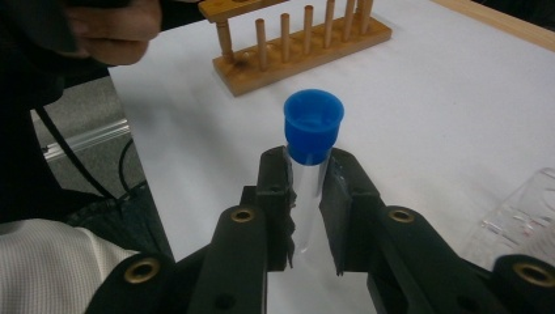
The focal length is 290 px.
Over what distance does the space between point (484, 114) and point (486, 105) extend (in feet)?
0.055

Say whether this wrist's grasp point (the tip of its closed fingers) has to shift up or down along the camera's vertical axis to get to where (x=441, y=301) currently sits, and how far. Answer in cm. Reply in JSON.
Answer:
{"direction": "down", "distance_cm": 1.7}

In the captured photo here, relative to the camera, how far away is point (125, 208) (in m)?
0.325

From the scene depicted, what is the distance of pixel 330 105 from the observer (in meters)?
0.067

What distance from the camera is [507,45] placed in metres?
0.376

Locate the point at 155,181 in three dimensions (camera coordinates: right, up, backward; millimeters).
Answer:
(-113, -23, -264)

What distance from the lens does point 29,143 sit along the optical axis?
0.328 m

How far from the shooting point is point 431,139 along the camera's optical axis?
28.0cm

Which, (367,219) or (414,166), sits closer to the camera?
(367,219)

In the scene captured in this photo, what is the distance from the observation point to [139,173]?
41.93 inches

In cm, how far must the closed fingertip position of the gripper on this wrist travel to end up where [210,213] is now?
14.9

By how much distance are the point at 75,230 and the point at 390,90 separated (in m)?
0.357

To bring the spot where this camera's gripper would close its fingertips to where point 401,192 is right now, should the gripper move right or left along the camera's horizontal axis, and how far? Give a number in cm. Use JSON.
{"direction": "right", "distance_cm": 9.8}

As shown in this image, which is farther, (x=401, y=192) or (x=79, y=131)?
(x=79, y=131)

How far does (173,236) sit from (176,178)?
0.189 ft

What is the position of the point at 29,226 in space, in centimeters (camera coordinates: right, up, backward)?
(-21.9, -6.2, -25.0)

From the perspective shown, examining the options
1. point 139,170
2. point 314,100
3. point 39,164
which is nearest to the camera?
point 314,100

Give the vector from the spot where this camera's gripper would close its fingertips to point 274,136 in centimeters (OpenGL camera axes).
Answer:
(-1.2, 2.7, -18.0)

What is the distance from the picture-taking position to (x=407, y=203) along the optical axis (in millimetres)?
237

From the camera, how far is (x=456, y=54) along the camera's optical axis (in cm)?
36.9

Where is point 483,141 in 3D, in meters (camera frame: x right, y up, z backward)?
(0.201, 0.014, -0.274)

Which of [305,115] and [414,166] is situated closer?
[305,115]

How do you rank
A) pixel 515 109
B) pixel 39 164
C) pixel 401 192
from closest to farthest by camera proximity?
pixel 401 192 → pixel 515 109 → pixel 39 164

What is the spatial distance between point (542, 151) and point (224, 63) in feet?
1.128

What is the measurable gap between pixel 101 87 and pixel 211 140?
140.4cm

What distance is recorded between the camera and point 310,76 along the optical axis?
1.158 feet

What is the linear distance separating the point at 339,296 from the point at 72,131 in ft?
4.537
